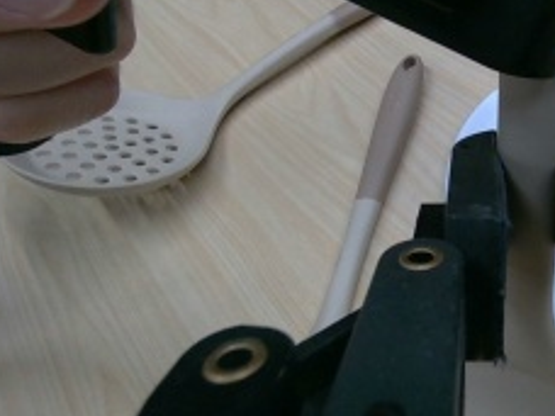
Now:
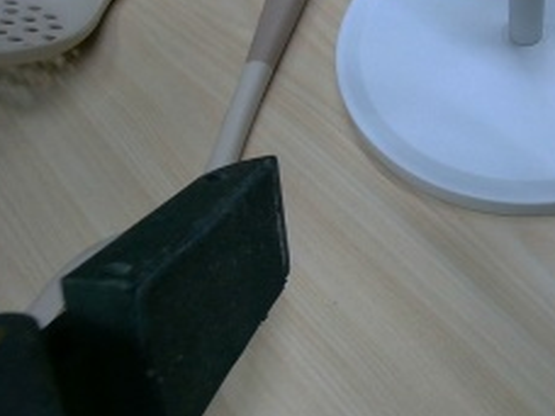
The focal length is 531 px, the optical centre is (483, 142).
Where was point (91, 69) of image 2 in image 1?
[202, 190]
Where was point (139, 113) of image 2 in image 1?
[251, 242]
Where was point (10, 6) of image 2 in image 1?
[132, 125]
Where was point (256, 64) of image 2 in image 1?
[368, 201]
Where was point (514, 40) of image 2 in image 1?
out of view
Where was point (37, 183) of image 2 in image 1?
[153, 313]
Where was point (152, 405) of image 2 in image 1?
on the gripper
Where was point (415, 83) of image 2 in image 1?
hidden
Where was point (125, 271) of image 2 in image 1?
on the gripper
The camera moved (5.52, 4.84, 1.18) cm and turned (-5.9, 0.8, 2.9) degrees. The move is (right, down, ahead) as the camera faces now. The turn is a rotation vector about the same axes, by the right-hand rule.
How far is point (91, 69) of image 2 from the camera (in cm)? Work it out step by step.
Same point in image 1: (202, 190)
Lens distortion: small
With the camera's turn undone = (202, 190) rotated by (5.9, -0.8, -2.9) degrees = (195, 150)
Disparity in x = 195 − 91 = 104 px
Pixels from centre = 195 − 483 = -288 px
Depth = (focal length × move right − pixels from centre × move ahead) / disparity = (531 × 5.52 − (-288) × 1.18) / 104 = (2931.12 − (-339.84)) / 104 = 3270.96 / 104 = 31.5 cm
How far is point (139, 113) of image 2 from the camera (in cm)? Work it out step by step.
Same point in image 1: (251, 242)
Lens distortion: small
With the camera's turn undone = (251, 242) rotated by (5.9, -0.8, -2.9) degrees = (250, 198)
Disparity in x = 250 − 139 = 111 px
Pixels from centre = 250 − 483 = -233 px
Depth = (focal length × move right − pixels from centre × move ahead) / disparity = (531 × 5.52 − (-233) × 1.18) / 111 = (2931.12 − (-274.94)) / 111 = 3206.06 / 111 = 28.9 cm
